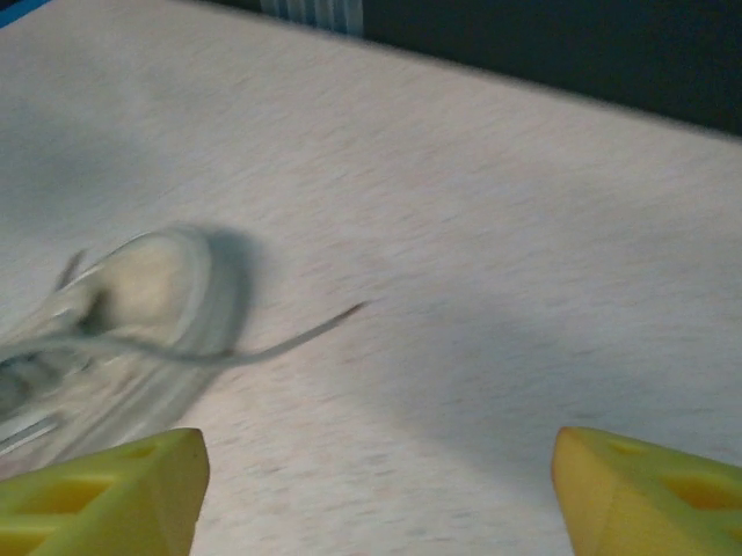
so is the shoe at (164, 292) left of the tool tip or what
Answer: yes
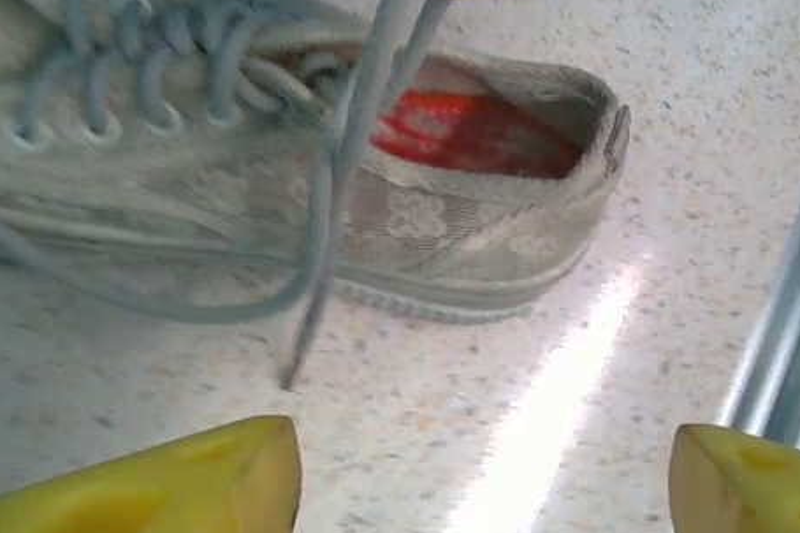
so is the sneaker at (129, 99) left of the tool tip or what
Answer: yes
